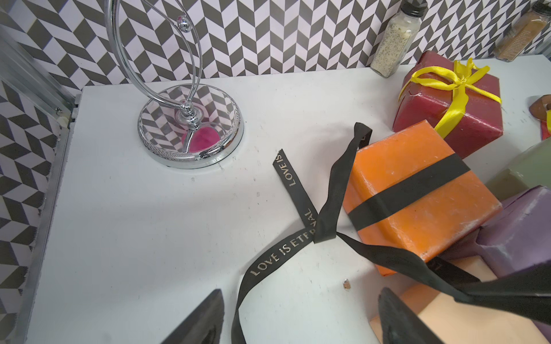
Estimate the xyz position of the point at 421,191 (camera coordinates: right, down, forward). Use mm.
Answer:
(150, 12, 216)

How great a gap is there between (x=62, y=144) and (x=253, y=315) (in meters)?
0.359

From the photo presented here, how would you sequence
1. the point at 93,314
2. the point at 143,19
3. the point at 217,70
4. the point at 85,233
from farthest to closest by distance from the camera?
the point at 217,70
the point at 143,19
the point at 85,233
the point at 93,314

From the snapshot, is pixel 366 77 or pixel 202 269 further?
pixel 366 77

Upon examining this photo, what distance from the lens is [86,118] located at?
30.6cm

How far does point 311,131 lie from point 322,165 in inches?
2.65

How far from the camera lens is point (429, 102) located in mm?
290

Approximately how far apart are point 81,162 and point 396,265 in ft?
1.375

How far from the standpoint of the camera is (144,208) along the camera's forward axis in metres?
0.254

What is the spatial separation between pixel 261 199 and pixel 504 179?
0.353 metres

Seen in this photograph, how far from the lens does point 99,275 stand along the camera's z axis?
21.7cm

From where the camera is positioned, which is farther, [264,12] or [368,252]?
[264,12]

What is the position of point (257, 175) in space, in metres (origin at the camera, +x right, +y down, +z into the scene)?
(-0.044, -0.006, 0.292)

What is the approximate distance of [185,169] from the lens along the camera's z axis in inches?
11.23

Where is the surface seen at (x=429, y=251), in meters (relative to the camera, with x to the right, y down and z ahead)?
(0.141, 0.067, 0.191)

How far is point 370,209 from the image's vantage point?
0.221m

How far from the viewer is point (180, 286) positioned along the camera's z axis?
0.220 meters

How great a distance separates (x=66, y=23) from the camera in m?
0.272

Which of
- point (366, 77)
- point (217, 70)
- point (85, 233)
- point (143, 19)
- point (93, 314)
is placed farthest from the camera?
point (366, 77)

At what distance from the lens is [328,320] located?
22.1cm

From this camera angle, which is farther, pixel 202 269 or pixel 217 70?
pixel 217 70

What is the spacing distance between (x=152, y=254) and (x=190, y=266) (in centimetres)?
4.8

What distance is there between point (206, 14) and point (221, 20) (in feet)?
0.074
